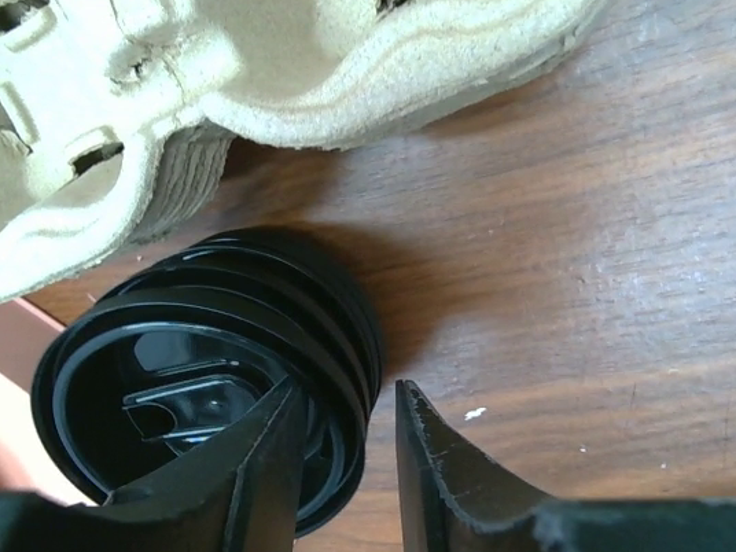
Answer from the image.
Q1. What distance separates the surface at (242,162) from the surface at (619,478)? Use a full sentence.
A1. The distance separating the surface at (242,162) and the surface at (619,478) is roughly 18.0cm.

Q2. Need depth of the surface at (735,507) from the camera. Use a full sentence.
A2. From the viewpoint of this photo, the surface at (735,507) is 3.3cm away.

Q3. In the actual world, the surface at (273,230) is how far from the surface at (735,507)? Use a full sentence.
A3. The distance separating the surface at (273,230) and the surface at (735,507) is roughly 18.4cm.

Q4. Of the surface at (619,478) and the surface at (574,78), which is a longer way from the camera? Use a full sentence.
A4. Between the surface at (619,478) and the surface at (574,78), the object deeper in the scene is the surface at (619,478).

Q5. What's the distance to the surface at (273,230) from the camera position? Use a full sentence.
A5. The distance from the camera to the surface at (273,230) is 20.4cm.

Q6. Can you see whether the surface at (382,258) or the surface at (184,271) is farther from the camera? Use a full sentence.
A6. Seen from the camera, of the surface at (382,258) and the surface at (184,271) the further one is the surface at (382,258).

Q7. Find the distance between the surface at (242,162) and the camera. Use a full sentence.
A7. The image puts the surface at (242,162) at a depth of 20.1cm.

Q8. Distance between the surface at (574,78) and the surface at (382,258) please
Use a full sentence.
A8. The distance separating the surface at (574,78) and the surface at (382,258) is roughly 8.4cm.

